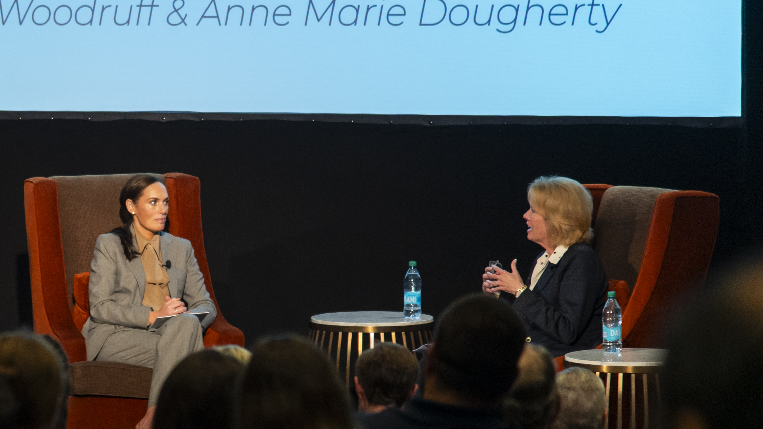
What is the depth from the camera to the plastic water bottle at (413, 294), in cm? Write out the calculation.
Edge pixels: (412, 260), (412, 320)
Actual span parallel to the image plane ≈ 25.2 cm
Span in pixels = 320 − 260 = 60 px
Focal length ≈ 2520 px
Depth = focal length × actual span ÷ span in pixels = 2520 × 25.2 ÷ 60 = 1058.4 cm
